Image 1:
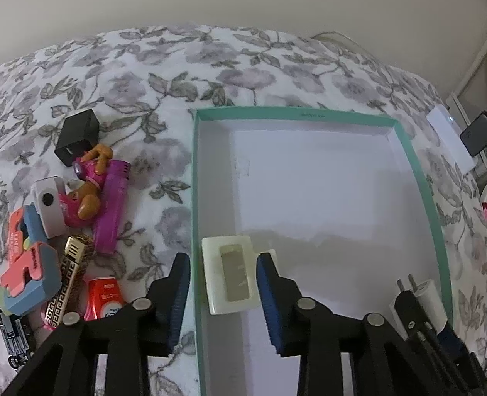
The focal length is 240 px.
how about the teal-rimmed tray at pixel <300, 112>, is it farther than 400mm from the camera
No

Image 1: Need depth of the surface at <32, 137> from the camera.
It's roughly 212mm from the lens.

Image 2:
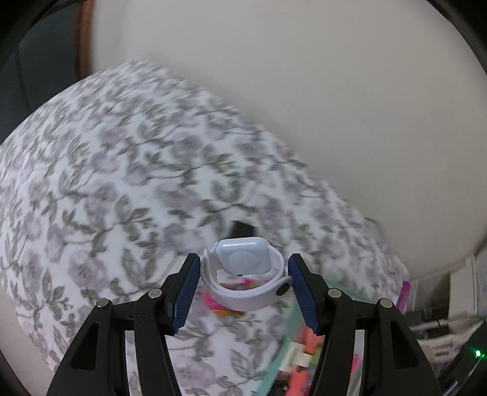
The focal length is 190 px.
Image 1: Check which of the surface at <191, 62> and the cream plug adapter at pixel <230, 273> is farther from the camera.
I'd go with the surface at <191, 62>.

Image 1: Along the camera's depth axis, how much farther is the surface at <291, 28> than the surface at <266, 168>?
It's 134mm farther away.

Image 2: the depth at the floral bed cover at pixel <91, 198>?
That's 234mm.

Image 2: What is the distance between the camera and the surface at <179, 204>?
Close to 288mm.

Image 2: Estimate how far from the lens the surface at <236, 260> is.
Roughly 123mm.

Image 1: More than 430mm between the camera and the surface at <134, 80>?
No

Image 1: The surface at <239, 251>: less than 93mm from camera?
No

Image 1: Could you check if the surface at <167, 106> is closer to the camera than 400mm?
Yes

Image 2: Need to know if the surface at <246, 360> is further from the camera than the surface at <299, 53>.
No

